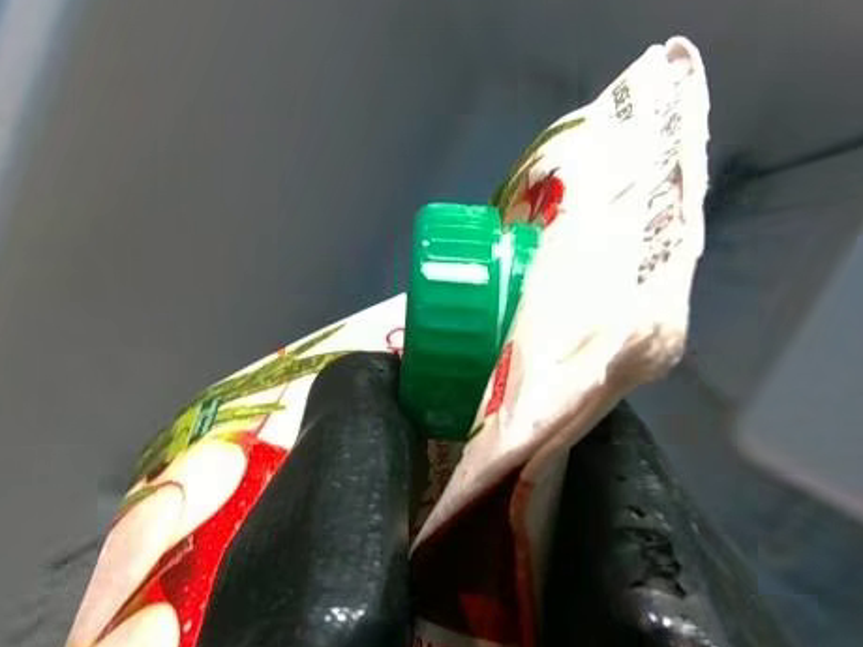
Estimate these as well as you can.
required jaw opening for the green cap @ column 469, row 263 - 1.1 centimeters
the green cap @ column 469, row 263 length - 2.6 centimeters
